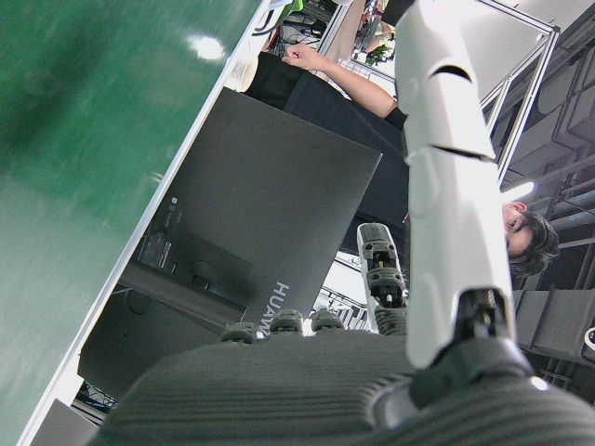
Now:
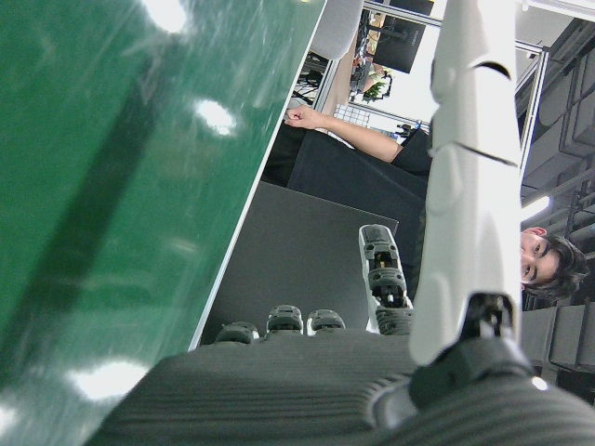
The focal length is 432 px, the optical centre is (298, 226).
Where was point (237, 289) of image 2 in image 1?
[210, 207]
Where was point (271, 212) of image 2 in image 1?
[253, 131]
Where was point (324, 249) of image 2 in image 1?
[304, 175]
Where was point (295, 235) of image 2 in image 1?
[275, 158]
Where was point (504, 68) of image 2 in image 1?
moved
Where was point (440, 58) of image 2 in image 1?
moved
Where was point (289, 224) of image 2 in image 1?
[271, 146]
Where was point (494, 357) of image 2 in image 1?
on the gripper
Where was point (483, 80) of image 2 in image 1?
moved
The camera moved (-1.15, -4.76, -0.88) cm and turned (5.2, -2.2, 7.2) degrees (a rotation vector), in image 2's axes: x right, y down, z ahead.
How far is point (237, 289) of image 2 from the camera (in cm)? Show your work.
Match in image 1: (210, 207)
Lens distortion: small
Corrected for the turn = (210, 207) rotated by (-5.2, 2.2, -7.2) degrees = (228, 256)
Shift in y = 256 − 289 = -33 px
Pixels from centre = 256 − 226 = 30 px
Depth = (focal length × move down − pixels from centre × move ahead) / shift = (432 × (-4.76) − 30 × (-0.88)) / (-33) = (-2056.32 − (-26.4)) / (-33) = -2029.92 / (-33) = 61.5 cm
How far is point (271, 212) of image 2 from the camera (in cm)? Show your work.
Match in image 1: (253, 131)
Lens distortion: small
Corrected for the turn = (253, 131) rotated by (-5.2, 2.2, -7.2) degrees = (261, 177)
Shift in y = 177 − 212 = -35 px
Pixels from centre = 177 − 226 = -49 px
Depth = (focal length × move down − pixels from centre × move ahead) / shift = (432 × (-4.76) − (-49) × (-0.88)) / (-35) = (-2056.32 − 43.12) / (-35) = -2099.44 / (-35) = 60.0 cm
